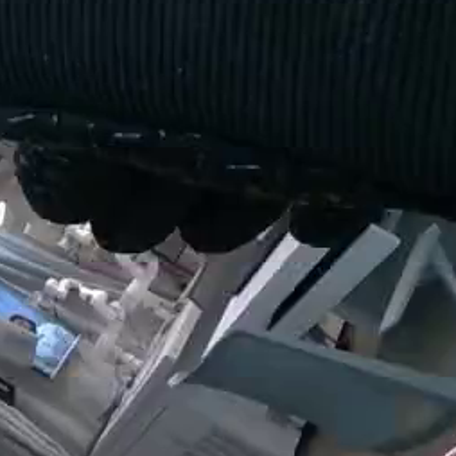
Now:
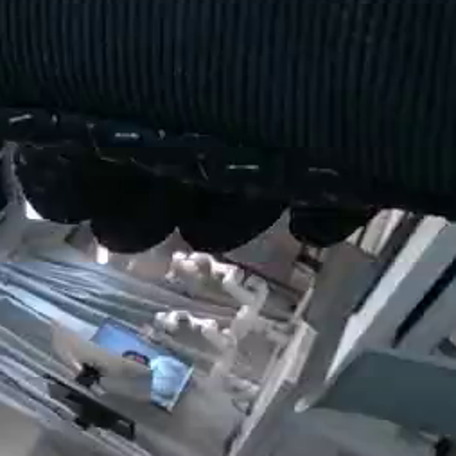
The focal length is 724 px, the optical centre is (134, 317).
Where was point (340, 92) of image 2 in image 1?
on the gripper
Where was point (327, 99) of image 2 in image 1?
on the gripper
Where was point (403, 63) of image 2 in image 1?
on the gripper
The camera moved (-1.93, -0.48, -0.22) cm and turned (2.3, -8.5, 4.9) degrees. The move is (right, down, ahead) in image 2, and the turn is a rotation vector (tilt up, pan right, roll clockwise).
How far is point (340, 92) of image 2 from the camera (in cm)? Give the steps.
Same point in image 1: it moves with the camera, so can't triangulate
Estimated depth ≈ 6.4 cm
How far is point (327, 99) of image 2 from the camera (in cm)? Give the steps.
Same point in image 1: it moves with the camera, so can't triangulate
Estimated depth ≈ 6.5 cm
